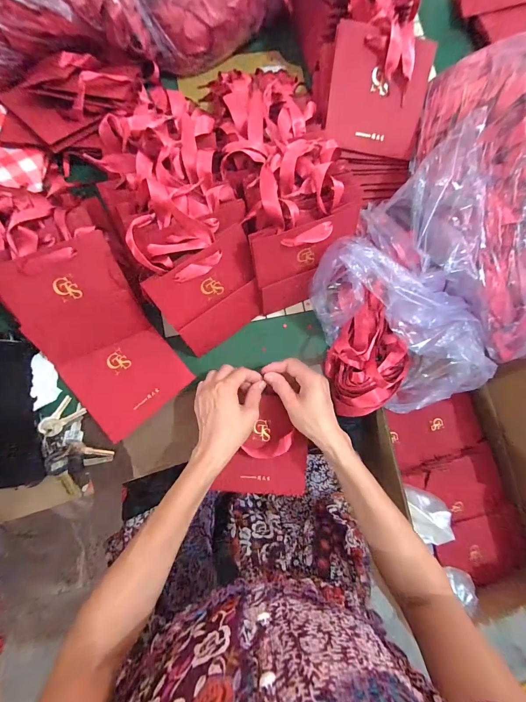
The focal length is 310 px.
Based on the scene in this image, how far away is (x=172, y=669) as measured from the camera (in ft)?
0.83

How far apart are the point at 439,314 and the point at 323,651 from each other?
383 millimetres

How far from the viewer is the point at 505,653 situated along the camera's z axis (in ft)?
2.99

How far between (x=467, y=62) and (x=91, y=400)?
683mm

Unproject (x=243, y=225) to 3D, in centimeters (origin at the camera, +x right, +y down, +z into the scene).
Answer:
(-2.4, -15.8, 38.9)

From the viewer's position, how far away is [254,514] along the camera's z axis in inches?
18.77

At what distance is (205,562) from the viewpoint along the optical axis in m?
0.41

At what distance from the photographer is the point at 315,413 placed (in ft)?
1.29

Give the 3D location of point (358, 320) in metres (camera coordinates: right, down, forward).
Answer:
(0.135, -0.044, 0.438)

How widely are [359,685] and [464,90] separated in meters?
0.64

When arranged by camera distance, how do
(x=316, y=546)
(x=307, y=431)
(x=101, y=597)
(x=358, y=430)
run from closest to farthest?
(x=101, y=597)
(x=307, y=431)
(x=316, y=546)
(x=358, y=430)

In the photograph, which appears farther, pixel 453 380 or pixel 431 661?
pixel 453 380

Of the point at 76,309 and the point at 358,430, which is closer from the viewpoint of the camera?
the point at 76,309

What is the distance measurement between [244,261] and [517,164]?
1.099 feet

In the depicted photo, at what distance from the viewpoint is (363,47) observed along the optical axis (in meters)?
0.40

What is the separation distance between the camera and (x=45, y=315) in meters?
0.40

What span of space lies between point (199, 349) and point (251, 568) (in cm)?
29.9

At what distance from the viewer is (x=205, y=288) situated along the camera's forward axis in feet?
1.32

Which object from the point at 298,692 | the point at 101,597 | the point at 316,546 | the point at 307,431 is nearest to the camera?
the point at 298,692

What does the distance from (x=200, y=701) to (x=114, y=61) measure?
756 mm

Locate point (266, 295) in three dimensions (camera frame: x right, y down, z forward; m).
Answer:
(0.005, -0.078, 0.437)

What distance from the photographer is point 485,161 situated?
14.69 inches

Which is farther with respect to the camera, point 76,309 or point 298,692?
point 76,309
